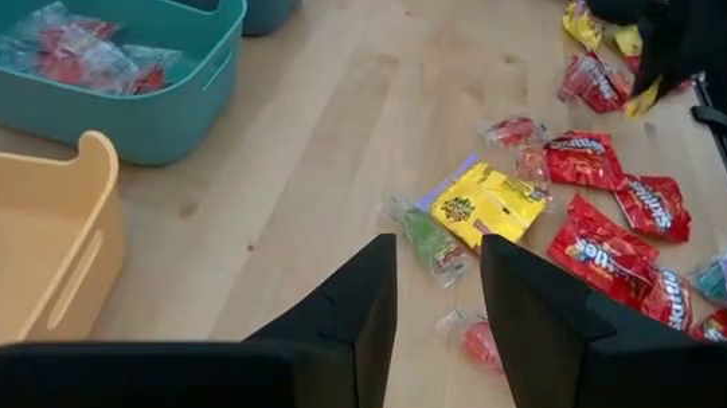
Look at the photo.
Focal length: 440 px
**Tell me how far the end effector's fingertips are from the yellow candy packet seen at <484, 203>. [cm]**
23.6

**how far ahead of the gripper tips is the yellow bin seen at <47, 231> along its axis
[cm]**
13.3

**How far am I from the red candy packet seen at <651, 196>, measured at the fingertips, in cm?**
35.3

**The yellow bin seen at <47, 231> — left of the gripper or not?**
Yes.

